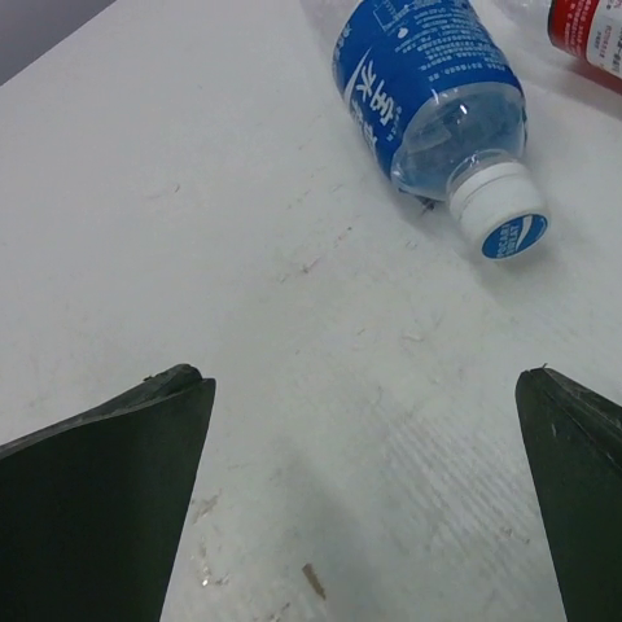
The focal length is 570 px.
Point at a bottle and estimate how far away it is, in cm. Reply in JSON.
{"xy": [429, 87], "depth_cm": 19.4}
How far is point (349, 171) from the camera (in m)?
0.266
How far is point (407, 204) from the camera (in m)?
0.249
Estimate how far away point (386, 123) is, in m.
0.211
